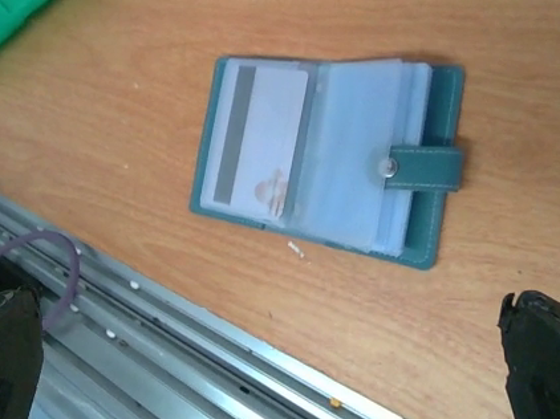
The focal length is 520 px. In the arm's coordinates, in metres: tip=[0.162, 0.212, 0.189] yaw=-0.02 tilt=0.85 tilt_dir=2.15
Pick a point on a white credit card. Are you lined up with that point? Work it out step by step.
White credit card: pixel (263, 92)
Going straight down, the gripper lands at: (477, 276)
Error right in the image ≈ -0.111 m
Error up in the image ≈ 0.105 m
Image right, in the arm's axes = (cos(yaw), sin(yaw)) = (cos(-0.02), sin(-0.02)) = (1.000, -0.020)
Image up, in the arm's axes = (-sin(yaw), cos(yaw)) = (0.020, 1.000)
Move = error right * image right + error up * image up = -0.111 * (1.000, -0.020) + 0.105 * (0.020, 1.000) = (-0.109, 0.107) m
New position = tip + move = (0.162, 0.212) + (-0.109, 0.107) = (0.053, 0.319) m
Length of the move = sqrt((-0.109)^2 + 0.107^2) = 0.153 m
Lined up (within 0.02 m)? 0.153 >= 0.02, so no
